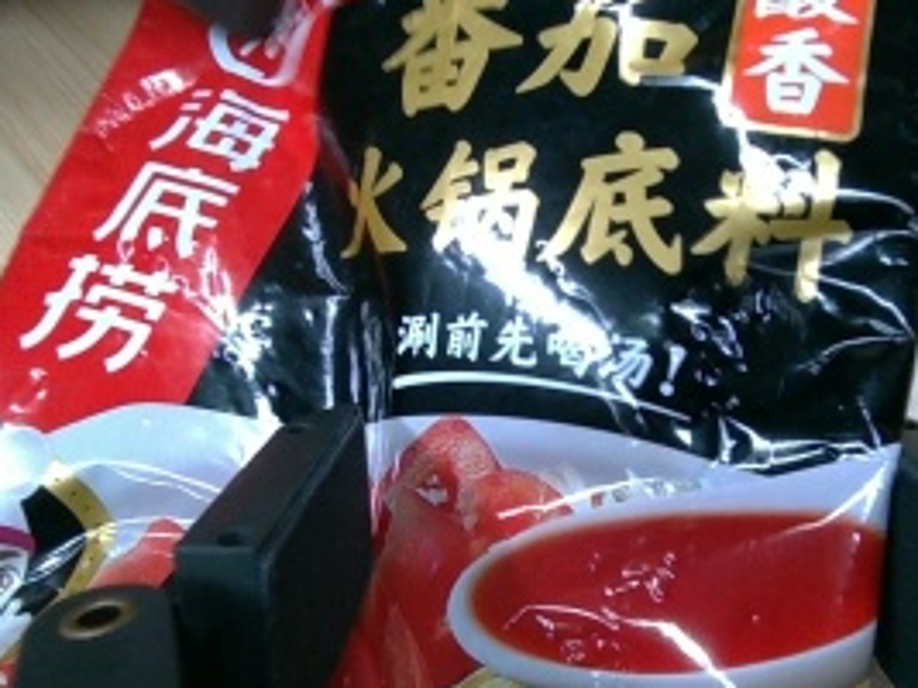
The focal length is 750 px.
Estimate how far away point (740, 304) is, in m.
0.077
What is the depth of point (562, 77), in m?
0.088
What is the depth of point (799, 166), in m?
0.078
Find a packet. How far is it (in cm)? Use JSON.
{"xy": [637, 156], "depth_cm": 8.2}
